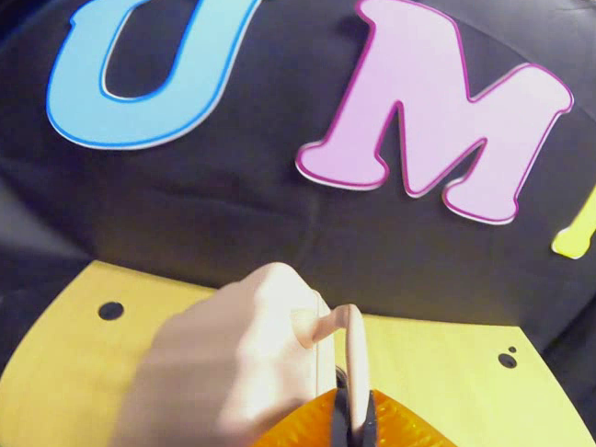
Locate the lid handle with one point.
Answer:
[354,353]

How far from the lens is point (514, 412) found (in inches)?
13.66

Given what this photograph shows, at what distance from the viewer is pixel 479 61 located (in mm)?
275

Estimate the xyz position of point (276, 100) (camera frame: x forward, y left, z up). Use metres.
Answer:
(0.329, 0.033, 0.166)

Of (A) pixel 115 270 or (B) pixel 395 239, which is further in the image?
(A) pixel 115 270

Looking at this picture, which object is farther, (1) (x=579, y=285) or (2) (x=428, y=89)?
(1) (x=579, y=285)

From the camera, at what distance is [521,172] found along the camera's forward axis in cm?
35.5

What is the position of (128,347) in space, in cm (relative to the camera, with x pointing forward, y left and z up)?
(42.9, 32.2, -22.9)

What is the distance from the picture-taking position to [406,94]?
0.313 metres

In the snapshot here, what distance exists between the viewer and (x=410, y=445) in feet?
0.218

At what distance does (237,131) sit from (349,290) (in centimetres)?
37.4

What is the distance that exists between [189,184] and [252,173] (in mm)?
96

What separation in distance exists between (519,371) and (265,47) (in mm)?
834

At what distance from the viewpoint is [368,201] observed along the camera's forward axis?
406 millimetres

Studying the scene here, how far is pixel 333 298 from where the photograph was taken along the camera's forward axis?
56.2 centimetres

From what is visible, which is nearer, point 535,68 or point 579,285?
point 535,68

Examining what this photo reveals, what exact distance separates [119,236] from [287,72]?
1.493 feet

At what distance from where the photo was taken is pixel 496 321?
58.4cm
